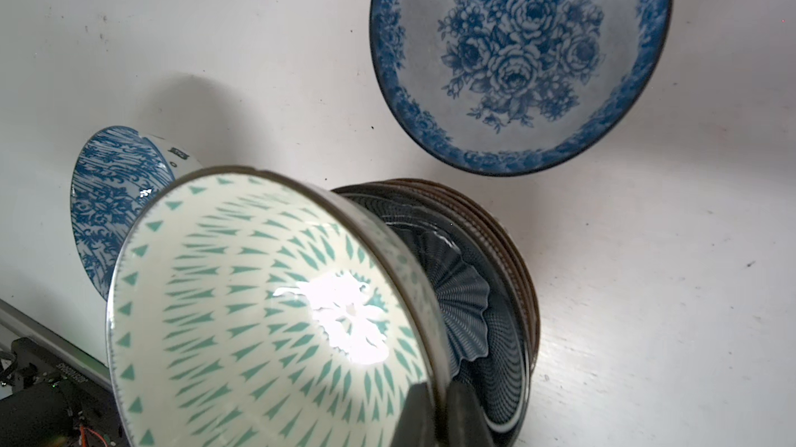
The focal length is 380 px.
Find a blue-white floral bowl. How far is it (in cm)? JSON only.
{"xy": [521, 6], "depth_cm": 18.6}
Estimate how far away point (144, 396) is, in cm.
12.2
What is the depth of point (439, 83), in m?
0.192
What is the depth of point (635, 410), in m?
0.194
